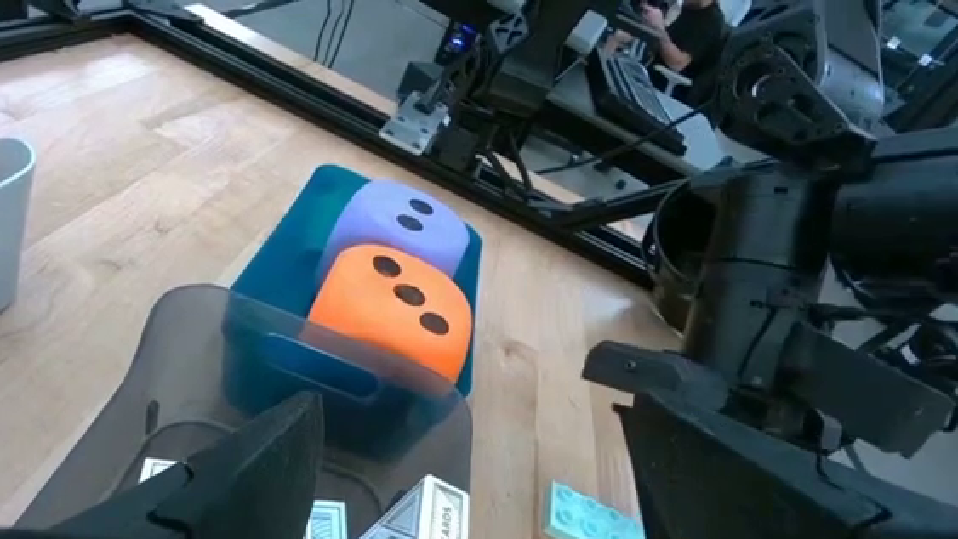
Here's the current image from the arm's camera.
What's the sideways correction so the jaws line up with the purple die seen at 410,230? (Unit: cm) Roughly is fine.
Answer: left 2 cm
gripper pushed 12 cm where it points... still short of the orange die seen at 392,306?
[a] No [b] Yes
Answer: b
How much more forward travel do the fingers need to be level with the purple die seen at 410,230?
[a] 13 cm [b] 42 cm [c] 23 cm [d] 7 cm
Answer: c
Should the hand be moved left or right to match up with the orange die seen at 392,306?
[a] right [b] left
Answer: b
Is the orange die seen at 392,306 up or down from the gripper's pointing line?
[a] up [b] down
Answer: b
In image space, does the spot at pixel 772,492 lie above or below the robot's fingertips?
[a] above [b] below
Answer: b
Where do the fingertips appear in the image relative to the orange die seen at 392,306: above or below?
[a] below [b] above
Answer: a
